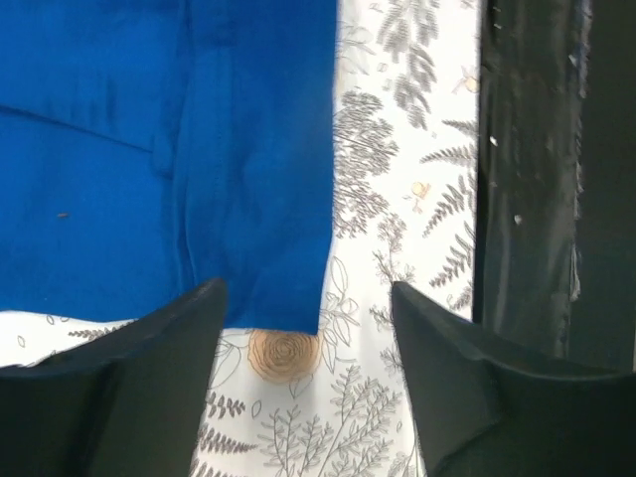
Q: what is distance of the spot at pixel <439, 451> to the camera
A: 0.092 m.
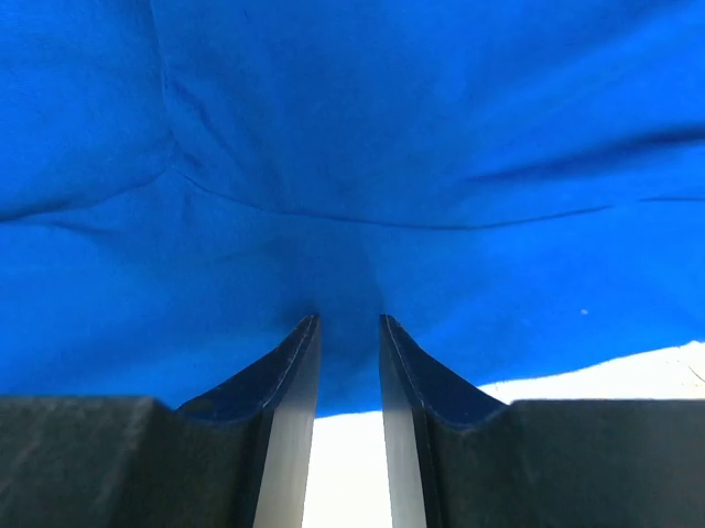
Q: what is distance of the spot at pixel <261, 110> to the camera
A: 0.110 m.
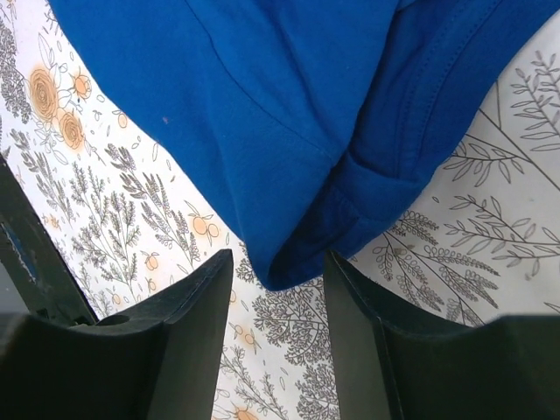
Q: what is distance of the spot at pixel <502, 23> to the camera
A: 0.112 m.
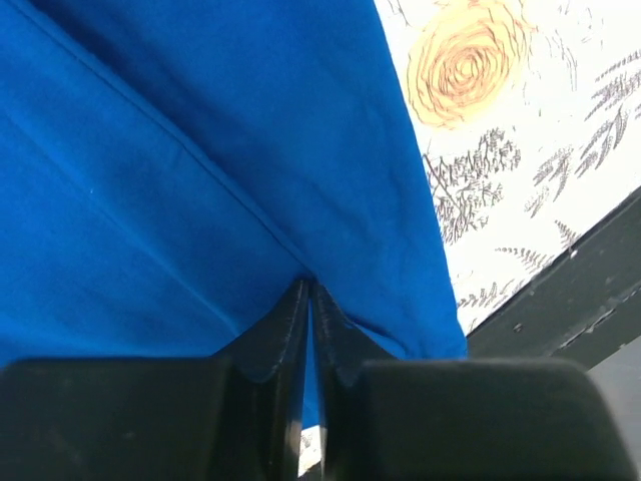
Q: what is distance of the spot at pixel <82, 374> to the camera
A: 0.033 m.
